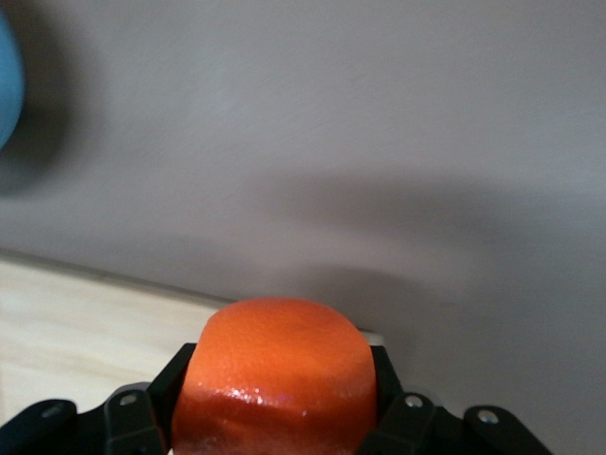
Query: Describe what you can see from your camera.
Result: I see a shiny, rounded orange object between the black fingers of my gripper at the bottom of the view. Behind it is a plain grey surface with soft shadows, with a pale wood-like surface at the lower left. Part of a rounded blue object shows at the upper left edge.
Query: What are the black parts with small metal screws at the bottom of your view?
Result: They are the fingers of my gripper.
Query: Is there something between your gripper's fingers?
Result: Yes, there is an object between my gripper's fingers.
Query: what is distance between the spot at x=276, y=383 and the spot at pixel x=515, y=445
[meters] Leave out the unit.
Result: 0.067
Query: Distance from camera: which is greater, the spot at pixel x=600, y=233 or the spot at x=276, y=383?
Result: spot at pixel x=600, y=233
